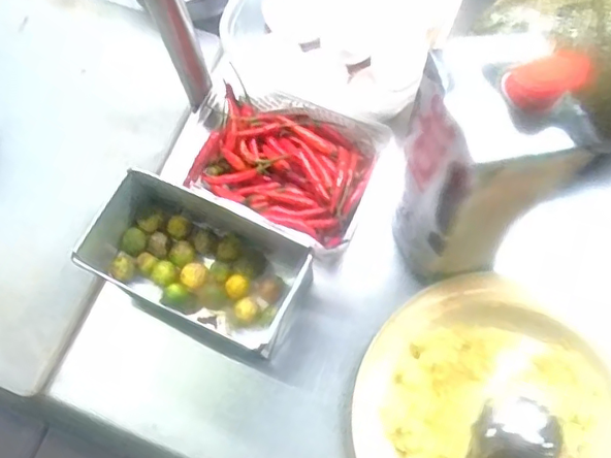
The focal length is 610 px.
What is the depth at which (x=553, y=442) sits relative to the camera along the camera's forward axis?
32.9 cm

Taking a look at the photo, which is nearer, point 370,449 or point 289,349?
point 370,449

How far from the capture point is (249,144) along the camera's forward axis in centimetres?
51.9

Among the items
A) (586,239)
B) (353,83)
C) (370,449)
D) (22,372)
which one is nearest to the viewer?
(370,449)

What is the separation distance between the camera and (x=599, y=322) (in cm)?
63.9

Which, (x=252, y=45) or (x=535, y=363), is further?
(x=252, y=45)

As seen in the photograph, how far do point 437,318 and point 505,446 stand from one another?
12.8 cm

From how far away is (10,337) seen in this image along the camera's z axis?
490 mm

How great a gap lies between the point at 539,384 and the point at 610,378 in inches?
1.89

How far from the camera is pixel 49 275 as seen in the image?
1.680 ft

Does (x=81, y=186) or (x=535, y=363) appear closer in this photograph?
(x=535, y=363)

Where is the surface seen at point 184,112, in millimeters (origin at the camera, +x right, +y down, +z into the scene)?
(-108, -104, 549)

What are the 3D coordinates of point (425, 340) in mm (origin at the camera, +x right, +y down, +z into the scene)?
(88, 82, 450)

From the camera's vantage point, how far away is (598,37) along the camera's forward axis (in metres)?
0.413

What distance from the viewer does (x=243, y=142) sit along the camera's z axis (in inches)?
20.35

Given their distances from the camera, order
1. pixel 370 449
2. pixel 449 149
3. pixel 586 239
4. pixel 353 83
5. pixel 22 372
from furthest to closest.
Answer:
pixel 586 239
pixel 353 83
pixel 22 372
pixel 370 449
pixel 449 149

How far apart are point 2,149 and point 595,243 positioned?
0.591m

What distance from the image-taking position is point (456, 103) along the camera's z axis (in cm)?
32.1

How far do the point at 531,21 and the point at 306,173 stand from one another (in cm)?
20.0

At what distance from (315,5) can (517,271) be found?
35.4 cm

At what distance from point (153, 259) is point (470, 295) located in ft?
0.822

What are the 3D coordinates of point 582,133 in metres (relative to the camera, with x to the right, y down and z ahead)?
(0.146, -0.050, 0.323)

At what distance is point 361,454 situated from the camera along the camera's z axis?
421 millimetres
